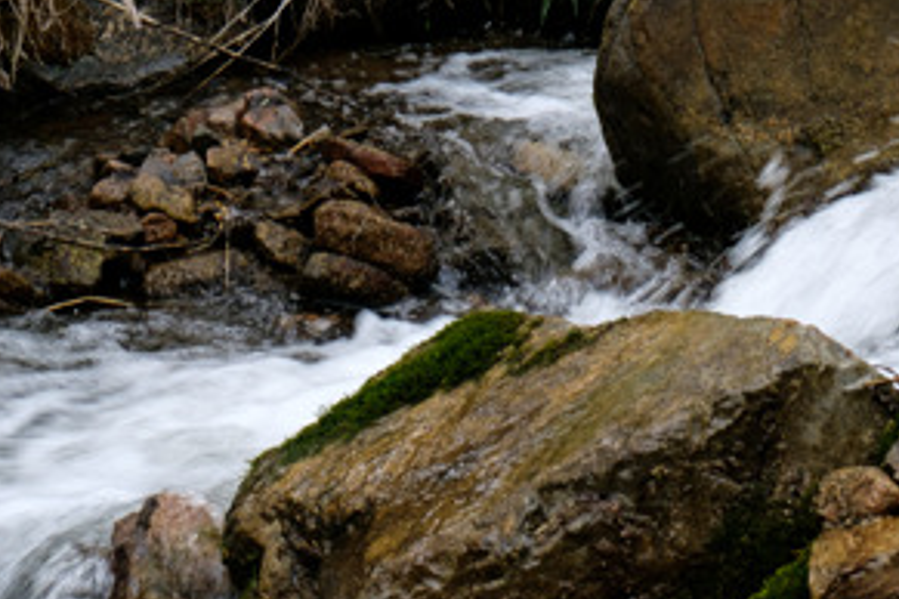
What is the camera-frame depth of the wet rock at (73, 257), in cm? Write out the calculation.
Edges: (19, 253), (138, 253)
Real span parallel to the image plane ≈ 30.5 cm
Apparent span = 138 - 19 = 119 px
Focal length ≈ 1790 px
Distance from the camera = focal length × real span / apparent span = 1790 × 30.5 / 119 = 458.8 cm
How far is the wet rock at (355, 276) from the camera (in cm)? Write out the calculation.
Edges: (305, 261), (408, 295)
Real span parallel to the image plane ≈ 27.8 cm
Apparent span = √((408 - 305)² + (295 - 261)²) = 108 px
Distance from the camera = focal length × real span / apparent span = 1790 × 27.8 / 108 = 460.8 cm
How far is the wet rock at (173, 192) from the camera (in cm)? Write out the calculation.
Edges: (130, 184), (207, 184)
Real span parallel to the image plane ≈ 20.5 cm
Apparent span = 207 - 130 = 77 px
Distance from the camera = focal length × real span / apparent span = 1790 × 20.5 / 77 = 476.6 cm
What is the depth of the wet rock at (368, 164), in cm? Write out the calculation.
Edges: (316, 146), (424, 184)
Real span parallel to the image plane ≈ 31.8 cm
Apparent span = √((424 - 316)² + (184 - 146)²) = 114 px
Distance from the camera = focal length × real span / apparent span = 1790 × 31.8 / 114 = 499.3 cm
